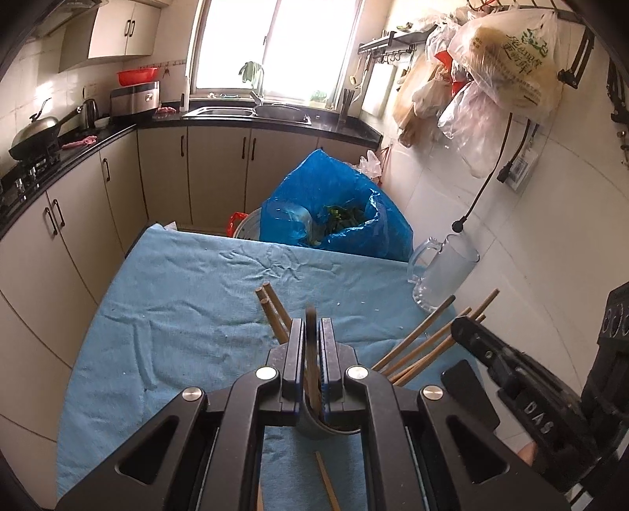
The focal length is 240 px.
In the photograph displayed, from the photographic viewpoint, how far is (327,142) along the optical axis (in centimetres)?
120.8

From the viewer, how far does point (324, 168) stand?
66.4 centimetres

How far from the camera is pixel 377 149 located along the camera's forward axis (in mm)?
1229

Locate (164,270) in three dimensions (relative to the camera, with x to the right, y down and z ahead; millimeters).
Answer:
(-271, 14, 384)

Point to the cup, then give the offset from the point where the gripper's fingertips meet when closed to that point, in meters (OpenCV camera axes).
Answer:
(314, 426), offset (0.002, 0.127, 0.070)

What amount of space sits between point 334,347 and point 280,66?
6.423 feet

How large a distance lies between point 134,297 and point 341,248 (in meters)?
0.458

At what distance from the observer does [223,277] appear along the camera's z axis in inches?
16.14

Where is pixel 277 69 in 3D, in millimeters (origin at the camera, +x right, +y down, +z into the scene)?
(-260, -1435, 1356)

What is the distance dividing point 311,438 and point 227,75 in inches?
82.28

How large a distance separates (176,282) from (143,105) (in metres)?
1.275

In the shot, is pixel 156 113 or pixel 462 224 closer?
pixel 462 224

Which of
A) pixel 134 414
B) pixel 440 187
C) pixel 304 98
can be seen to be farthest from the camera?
pixel 304 98

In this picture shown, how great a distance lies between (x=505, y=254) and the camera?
0.446m

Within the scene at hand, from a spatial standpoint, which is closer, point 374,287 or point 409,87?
point 374,287

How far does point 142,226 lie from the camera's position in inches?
52.96

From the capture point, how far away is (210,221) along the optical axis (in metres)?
1.488

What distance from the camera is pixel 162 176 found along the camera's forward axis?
1.224m
